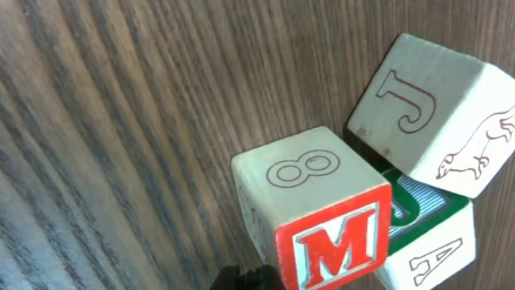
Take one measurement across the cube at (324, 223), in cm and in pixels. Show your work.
Actual span ~ 4.1 cm
Edge pixels: (292, 137), (346, 282)
Apparent span = sqrt((346 - 292)**2 + (282 - 137)**2) = 155 px
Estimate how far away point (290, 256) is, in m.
0.087
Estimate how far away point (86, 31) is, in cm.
7.6
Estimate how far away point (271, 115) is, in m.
0.102
